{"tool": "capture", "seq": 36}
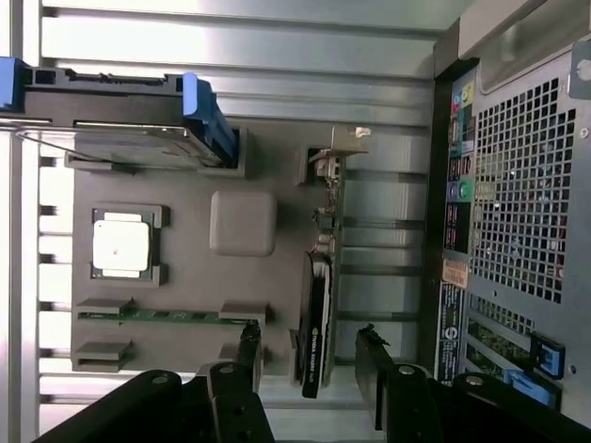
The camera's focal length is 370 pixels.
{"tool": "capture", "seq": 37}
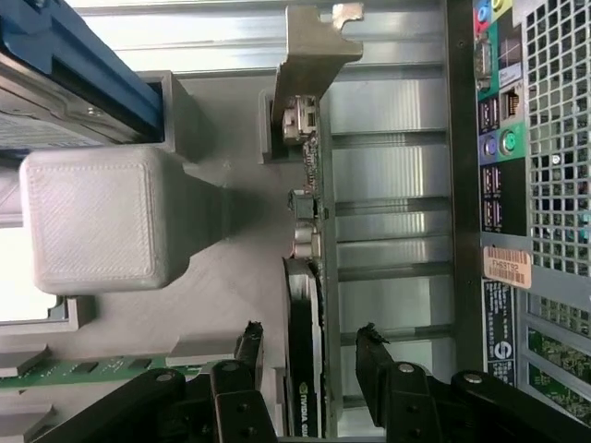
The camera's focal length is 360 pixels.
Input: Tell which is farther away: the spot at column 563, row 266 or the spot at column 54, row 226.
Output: spot at column 563, row 266
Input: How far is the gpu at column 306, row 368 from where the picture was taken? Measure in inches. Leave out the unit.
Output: 5.4
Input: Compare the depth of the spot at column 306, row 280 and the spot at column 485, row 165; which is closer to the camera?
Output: spot at column 306, row 280
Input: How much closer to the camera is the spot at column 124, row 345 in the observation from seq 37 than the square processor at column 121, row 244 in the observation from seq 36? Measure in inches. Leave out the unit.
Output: 2.9
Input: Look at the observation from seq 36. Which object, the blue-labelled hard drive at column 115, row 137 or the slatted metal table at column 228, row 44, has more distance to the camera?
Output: slatted metal table
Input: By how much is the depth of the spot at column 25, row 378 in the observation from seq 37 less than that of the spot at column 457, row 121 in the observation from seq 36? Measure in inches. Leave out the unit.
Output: 3.8
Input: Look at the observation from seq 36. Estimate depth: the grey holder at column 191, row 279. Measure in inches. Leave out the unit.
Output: 11.9
